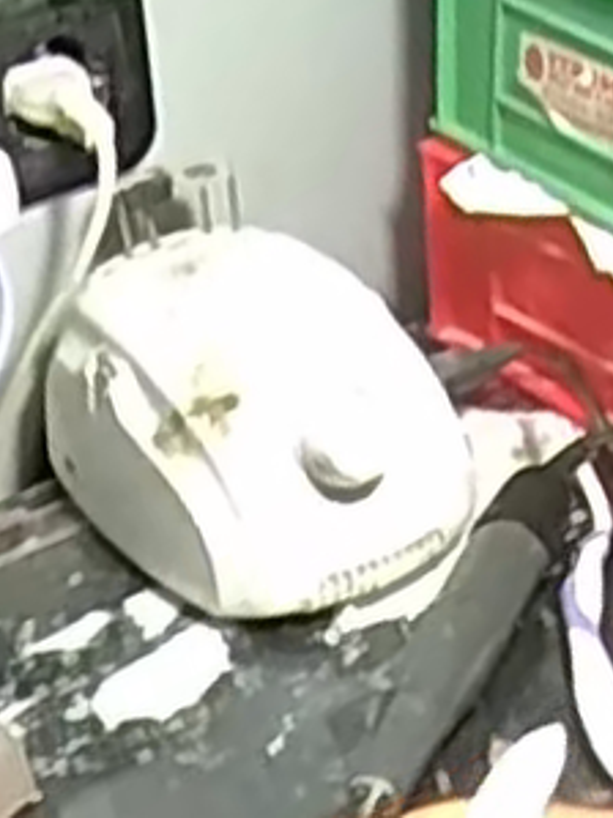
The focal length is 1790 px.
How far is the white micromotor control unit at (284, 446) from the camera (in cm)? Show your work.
Edges: (45, 449), (470, 449)
Physical size ~ 14.4 cm
Apparent size = 470 - 45 = 425 px
Distance from the camera = focal length * physical size / apparent size = 1790 * 14.4 / 425 = 60.6 cm
